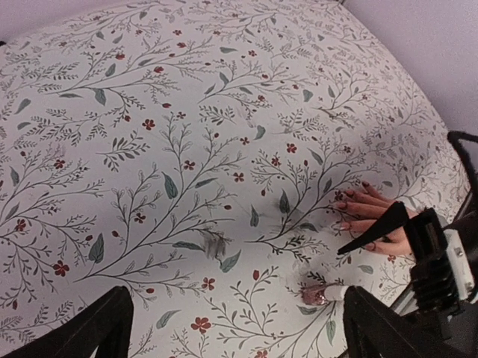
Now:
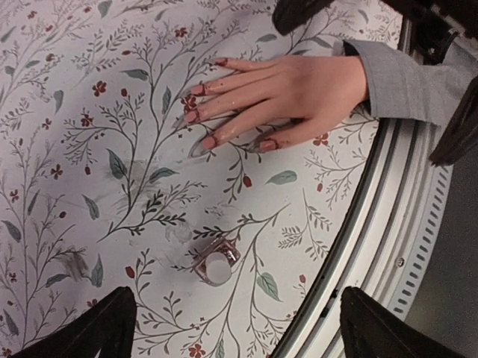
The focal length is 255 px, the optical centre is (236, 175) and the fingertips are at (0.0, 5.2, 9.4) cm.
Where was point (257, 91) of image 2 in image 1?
[377, 212]
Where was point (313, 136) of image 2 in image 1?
[389, 254]
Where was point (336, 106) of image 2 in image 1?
[407, 244]
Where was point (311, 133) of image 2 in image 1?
[390, 251]
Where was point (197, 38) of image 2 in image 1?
[354, 159]
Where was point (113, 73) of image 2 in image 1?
[302, 145]
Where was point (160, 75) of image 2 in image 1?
[329, 168]
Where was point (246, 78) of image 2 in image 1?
[374, 201]
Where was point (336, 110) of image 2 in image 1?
[406, 247]
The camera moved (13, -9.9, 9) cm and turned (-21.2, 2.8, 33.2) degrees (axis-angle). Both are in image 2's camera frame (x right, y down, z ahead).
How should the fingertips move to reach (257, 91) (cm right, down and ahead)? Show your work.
Same point in image 1: (377, 212)
Lens distortion: too large to triangulate
Depth ≈ 21.5 cm
Right of the camera ≈ 1.8 cm
Down from the camera ≈ -7.4 cm
Offset = (right, down, depth) - fingertips = (1.8, -7.4, 21.5) - (0.0, 5.2, 9.4) = (1.8, -12.6, 12.1) cm
Between the fingers? no
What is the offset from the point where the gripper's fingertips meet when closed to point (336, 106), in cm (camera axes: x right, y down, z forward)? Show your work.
Same point in image 1: (407, 244)
Lens distortion: too large to triangulate
Depth ≈ 21.9 cm
Right of the camera ≈ 9.3 cm
Down from the camera ≈ -6.4 cm
Offset = (right, down, depth) - fingertips = (9.3, -6.4, 21.9) - (0.0, 5.2, 9.4) = (9.3, -11.6, 12.5) cm
Between the fingers? no
